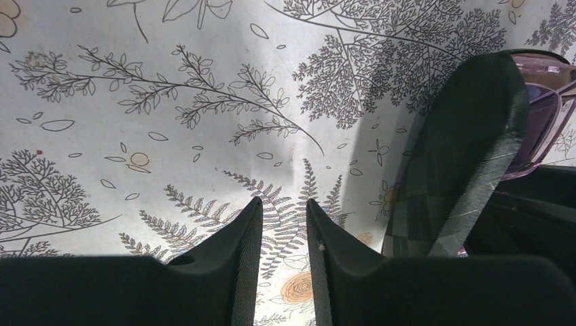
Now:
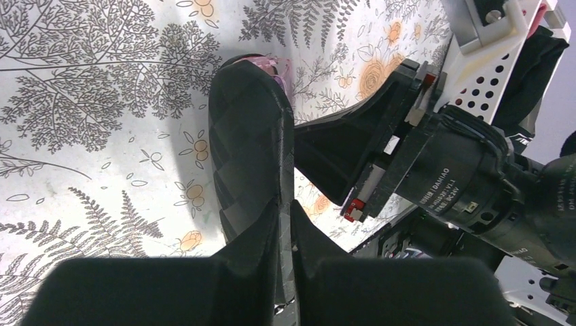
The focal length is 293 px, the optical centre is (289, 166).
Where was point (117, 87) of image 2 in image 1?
[394, 68]
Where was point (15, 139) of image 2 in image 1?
[292, 98]
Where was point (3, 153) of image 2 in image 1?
[277, 109]
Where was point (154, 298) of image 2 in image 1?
on the gripper
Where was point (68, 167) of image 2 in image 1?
[314, 138]
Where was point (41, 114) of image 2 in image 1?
[323, 78]
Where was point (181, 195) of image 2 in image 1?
[379, 195]
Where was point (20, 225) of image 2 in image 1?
[253, 181]
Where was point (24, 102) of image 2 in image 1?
[318, 62]
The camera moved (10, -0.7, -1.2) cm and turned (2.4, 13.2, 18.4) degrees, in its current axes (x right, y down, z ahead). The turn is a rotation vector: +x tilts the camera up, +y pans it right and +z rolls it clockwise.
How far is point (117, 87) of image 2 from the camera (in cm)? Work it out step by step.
Same point in image 1: (394, 68)
Lens distortion: small
Without the rotation = (394, 68) rotated by (-2.4, -13.2, -18.4) degrees = (291, 69)
Shift in x = 291 - 117 = 174 px
Pixels from centre = 291 - 289 = 2 px
Depth = (focal length * move right - pixels from centre * move ahead) / shift = (293 * 10 - 2 * (-1.2)) / 174 = (2930 - (-2.4)) / 174 = 2932.4 / 174 = 16.9 cm
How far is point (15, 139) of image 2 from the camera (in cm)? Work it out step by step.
Same point in image 1: (292, 98)
Lens distortion: small
Without the rotation = (292, 98) rotated by (-2.4, -13.2, -18.4) degrees = (204, 122)
Shift in x = 204 - 15 = 189 px
Pixels from centre = 204 - 289 = -85 px
Depth = (focal length * move right - pixels from centre * move ahead) / shift = (293 * 10 - (-85) * (-1.2)) / 189 = (2930 - 102) / 189 = 2828 / 189 = 15.0 cm
